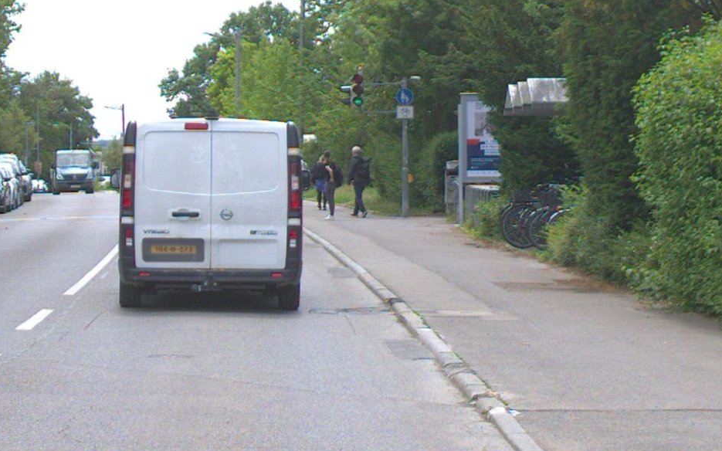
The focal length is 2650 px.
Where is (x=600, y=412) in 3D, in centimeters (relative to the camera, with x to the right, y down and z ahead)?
(145, 113, 1616)

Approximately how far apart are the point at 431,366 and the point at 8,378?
3.70m

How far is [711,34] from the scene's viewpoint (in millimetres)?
30843

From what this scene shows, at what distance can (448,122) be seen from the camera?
231 ft

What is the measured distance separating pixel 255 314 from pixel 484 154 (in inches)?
1326

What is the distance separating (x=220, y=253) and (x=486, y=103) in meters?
34.7

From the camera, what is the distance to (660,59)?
31452mm

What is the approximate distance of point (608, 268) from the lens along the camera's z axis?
3496 centimetres

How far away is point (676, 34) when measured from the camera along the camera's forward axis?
101ft

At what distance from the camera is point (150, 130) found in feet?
83.7

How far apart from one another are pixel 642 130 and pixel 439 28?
3709 centimetres

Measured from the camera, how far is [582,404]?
1675cm

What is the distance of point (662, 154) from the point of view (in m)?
27.3

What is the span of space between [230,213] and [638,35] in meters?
8.93

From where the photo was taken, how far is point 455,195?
68991 mm

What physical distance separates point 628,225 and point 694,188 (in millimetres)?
6072

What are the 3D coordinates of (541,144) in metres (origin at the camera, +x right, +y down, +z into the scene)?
(3.27, -1.47, 48.20)

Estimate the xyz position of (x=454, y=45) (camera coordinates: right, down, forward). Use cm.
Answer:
(243, -465, 6877)
